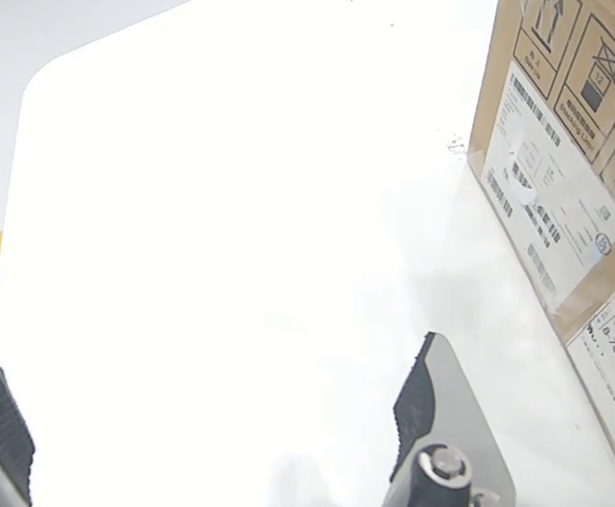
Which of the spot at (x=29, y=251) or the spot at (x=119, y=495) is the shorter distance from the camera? The spot at (x=119, y=495)
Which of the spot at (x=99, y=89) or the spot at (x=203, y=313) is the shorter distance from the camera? The spot at (x=203, y=313)
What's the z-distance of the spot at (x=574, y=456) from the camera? 254mm
